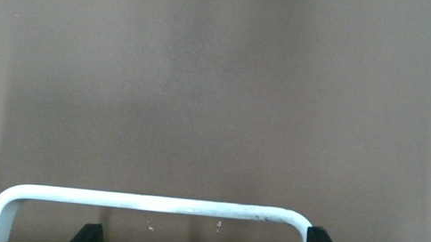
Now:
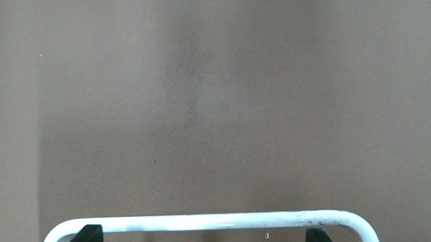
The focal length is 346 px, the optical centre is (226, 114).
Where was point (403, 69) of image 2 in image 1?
[371, 83]
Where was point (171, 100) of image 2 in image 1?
[144, 79]
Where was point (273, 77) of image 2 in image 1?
[247, 72]
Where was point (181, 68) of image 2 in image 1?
[158, 49]
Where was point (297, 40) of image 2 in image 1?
[276, 39]
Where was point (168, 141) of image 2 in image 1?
[136, 119]
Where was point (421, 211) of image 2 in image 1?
[366, 219]
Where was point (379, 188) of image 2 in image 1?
[331, 192]
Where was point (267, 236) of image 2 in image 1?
[219, 224]
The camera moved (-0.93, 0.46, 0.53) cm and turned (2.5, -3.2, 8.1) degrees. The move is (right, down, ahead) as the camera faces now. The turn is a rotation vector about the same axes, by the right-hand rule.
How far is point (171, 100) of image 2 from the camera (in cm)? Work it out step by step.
Match in image 1: (144, 79)
Lens distortion: small
With the camera's turn undone = (144, 79) rotated by (-2.5, 3.2, -8.1) degrees = (161, 105)
Shift in x = 161 − 171 = -10 px
Pixels from centre = 161 − 226 = -65 px
Depth = (focal length × move right − pixels from centre × move ahead) ÷ shift = (346 × (-0.93) − (-65) × 0.53) ÷ (-10) = (-321.78 − (-34.45)) ÷ (-10) = -287.33 ÷ (-10) = 28.7 cm
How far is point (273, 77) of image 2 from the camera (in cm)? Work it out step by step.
Match in image 1: (247, 72)
Lens distortion: small
With the camera's turn undone = (247, 72) rotated by (-2.5, 3.2, -8.1) degrees = (261, 83)
Shift in x = 261 − 273 = -12 px
Pixels from centre = 261 − 226 = 35 px
Depth = (focal length × move right − pixels from centre × move ahead) ÷ shift = (346 × (-0.93) − 35 × 0.53) ÷ (-12) = (-321.78 − 18.55) ÷ (-12) = -340.33 ÷ (-12) = 28.4 cm
